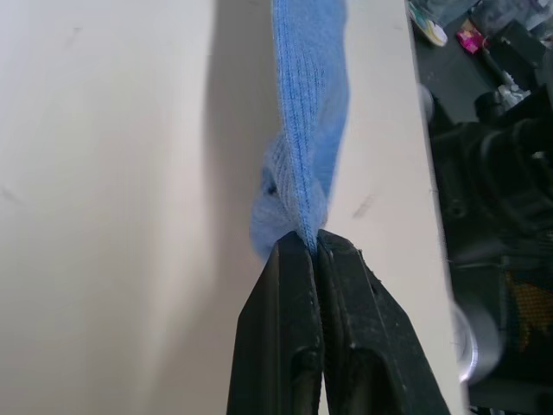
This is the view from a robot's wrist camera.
Camera-to-pixel (83, 62) range? No need to be exact.
approximately 126 mm

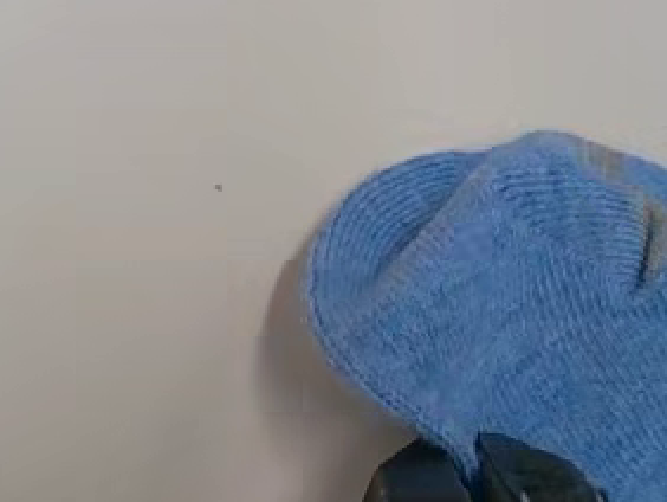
Camera-to-pixel (512, 479) range? No need to be exact.
approximately 79 mm

